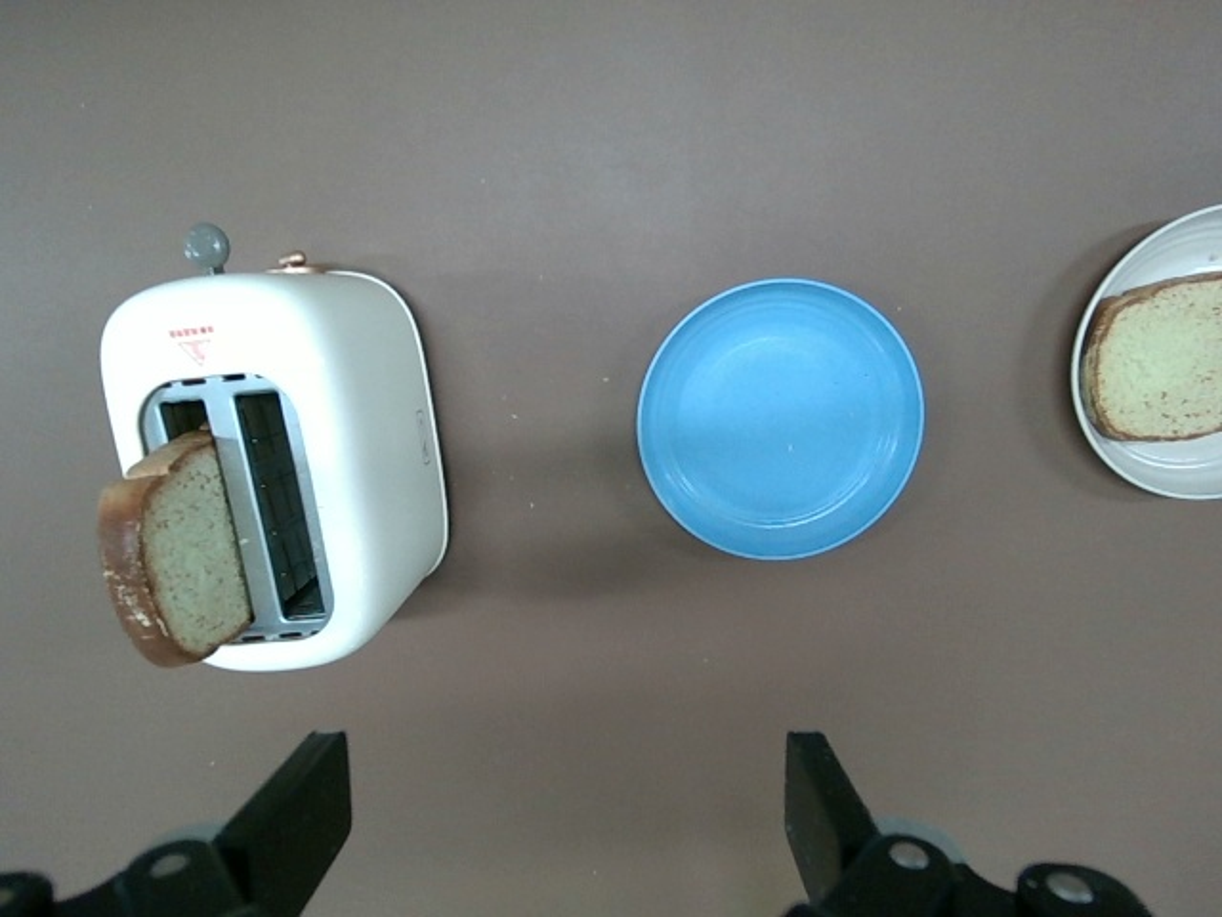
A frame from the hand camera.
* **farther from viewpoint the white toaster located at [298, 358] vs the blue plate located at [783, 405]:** The blue plate
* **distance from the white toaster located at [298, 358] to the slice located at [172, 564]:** 118 millimetres
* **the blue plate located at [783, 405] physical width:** 198 millimetres
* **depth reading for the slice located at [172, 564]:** 352 millimetres
